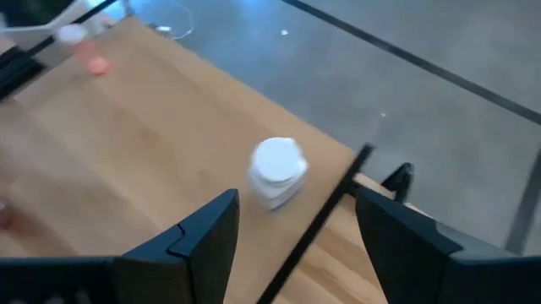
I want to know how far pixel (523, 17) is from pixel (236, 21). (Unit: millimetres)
approximately 1977 millimetres
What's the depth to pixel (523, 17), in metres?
approximately 1.885 metres
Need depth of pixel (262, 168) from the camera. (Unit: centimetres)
approximately 22.1 centimetres
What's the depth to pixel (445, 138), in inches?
approximately 57.7 inches
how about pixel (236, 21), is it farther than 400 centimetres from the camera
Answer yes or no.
no
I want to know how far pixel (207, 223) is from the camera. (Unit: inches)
approximately 3.0 inches
